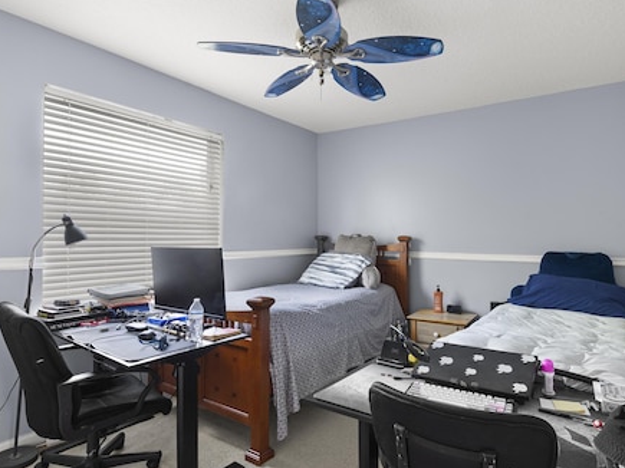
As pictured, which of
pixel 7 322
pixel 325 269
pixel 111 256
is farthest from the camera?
pixel 325 269

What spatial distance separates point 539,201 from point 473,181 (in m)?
0.61

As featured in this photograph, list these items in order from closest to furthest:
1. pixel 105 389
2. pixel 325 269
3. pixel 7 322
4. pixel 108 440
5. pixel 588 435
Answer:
pixel 588 435 → pixel 7 322 → pixel 105 389 → pixel 108 440 → pixel 325 269

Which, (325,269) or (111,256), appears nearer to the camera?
(111,256)

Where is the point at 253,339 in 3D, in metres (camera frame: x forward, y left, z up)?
(2.23, 0.33, -0.60)

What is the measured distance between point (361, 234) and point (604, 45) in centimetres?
264

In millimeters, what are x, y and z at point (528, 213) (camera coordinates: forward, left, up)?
(3558, -1963, 183)

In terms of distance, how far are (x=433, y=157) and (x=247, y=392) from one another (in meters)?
2.95

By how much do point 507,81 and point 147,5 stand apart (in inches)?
105

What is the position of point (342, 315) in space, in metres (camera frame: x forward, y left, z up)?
(3.10, -0.24, -0.65)

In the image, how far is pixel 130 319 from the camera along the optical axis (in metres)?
2.46

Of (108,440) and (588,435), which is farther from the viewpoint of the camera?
(108,440)

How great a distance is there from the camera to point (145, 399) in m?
1.92

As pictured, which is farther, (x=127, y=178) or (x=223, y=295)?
(x=127, y=178)

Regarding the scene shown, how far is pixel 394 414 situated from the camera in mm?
979

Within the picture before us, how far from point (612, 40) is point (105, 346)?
348 cm

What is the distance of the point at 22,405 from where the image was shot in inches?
92.4

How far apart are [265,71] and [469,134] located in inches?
81.2

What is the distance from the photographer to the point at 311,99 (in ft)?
12.0

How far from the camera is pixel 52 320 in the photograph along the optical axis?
224cm

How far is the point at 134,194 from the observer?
3042 millimetres

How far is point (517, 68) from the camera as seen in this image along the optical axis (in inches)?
117

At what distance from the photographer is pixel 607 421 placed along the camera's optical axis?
1001 mm
